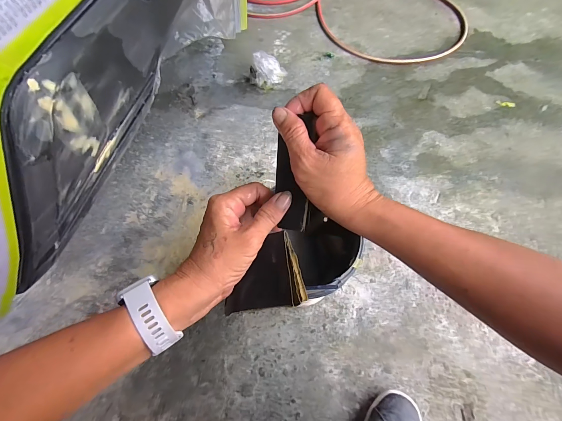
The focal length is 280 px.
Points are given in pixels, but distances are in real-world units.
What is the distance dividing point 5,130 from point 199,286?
190mm

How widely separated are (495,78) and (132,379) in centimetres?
148.7

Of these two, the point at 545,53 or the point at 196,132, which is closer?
the point at 196,132

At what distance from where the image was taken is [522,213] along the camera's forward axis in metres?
0.797

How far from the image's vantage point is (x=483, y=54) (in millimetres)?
1121

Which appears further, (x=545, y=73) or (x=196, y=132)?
(x=545, y=73)

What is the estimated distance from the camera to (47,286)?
667 mm

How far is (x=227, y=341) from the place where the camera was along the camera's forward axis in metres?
0.638

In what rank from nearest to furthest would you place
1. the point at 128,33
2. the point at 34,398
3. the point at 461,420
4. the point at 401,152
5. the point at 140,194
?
the point at 34,398, the point at 128,33, the point at 461,420, the point at 140,194, the point at 401,152

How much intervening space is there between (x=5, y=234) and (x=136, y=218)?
0.599m

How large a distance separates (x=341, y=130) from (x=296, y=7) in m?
1.334

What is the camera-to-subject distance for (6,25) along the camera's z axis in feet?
0.572

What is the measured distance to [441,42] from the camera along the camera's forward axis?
1.154m

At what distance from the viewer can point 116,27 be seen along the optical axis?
26.2 cm

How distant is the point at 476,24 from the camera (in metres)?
1.217

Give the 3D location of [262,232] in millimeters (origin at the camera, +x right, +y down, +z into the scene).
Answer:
(-19, 21, 269)

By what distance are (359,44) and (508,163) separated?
0.696 meters

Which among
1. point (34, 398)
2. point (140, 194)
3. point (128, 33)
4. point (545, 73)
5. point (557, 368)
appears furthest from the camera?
point (545, 73)

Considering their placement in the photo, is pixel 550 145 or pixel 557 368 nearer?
pixel 557 368

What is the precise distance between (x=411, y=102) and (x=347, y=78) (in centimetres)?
24.2

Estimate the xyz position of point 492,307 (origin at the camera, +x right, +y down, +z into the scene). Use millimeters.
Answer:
(165, 76, 235)

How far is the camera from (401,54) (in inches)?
44.67

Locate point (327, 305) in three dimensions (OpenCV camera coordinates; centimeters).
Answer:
(10.6, 22.2, 68.1)
